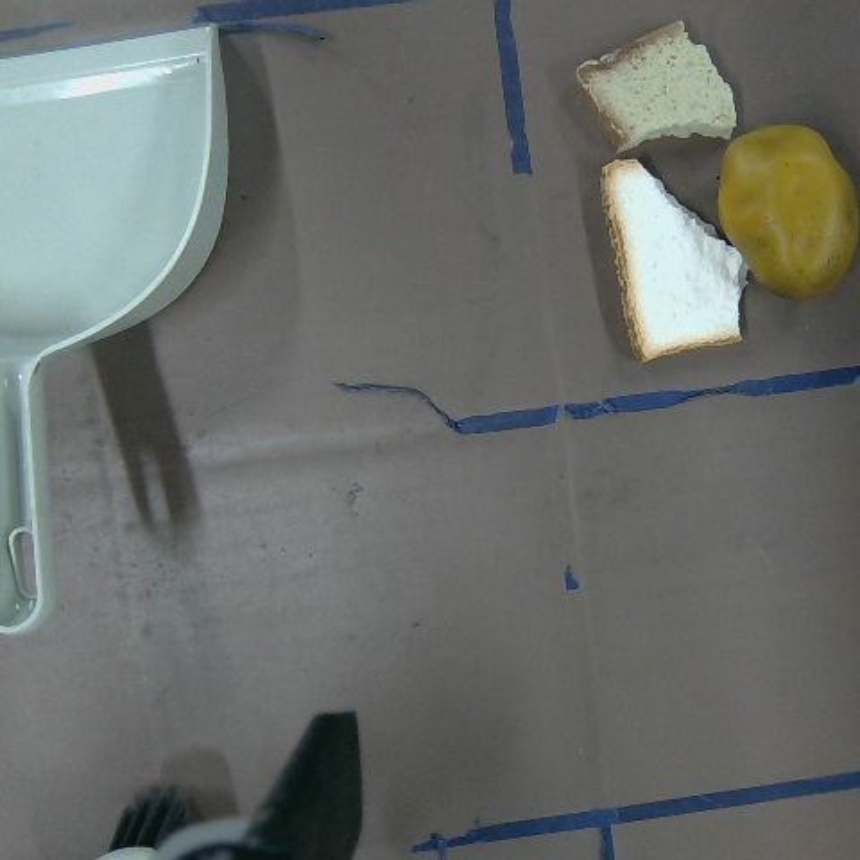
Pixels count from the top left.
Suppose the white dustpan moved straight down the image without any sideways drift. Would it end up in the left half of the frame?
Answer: yes
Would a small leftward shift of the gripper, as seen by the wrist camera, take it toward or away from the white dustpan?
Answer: toward
